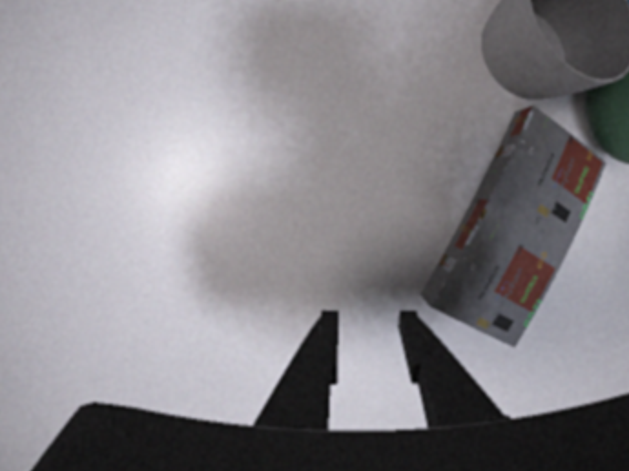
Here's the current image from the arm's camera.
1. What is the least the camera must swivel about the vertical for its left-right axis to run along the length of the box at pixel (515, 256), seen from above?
~62°
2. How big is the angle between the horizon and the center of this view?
~82°
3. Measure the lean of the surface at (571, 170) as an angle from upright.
~90°
